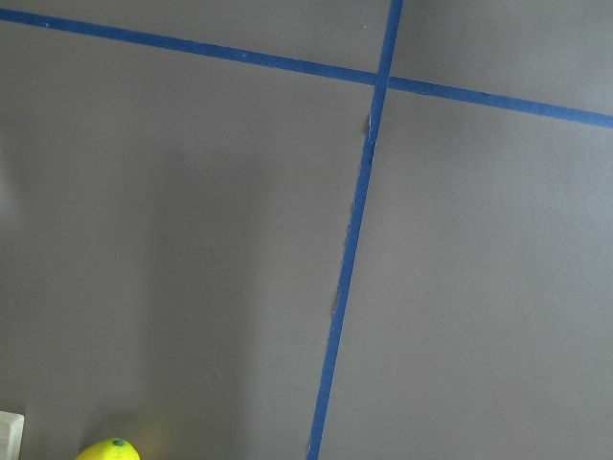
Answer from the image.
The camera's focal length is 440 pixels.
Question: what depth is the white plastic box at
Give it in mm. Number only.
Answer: 370

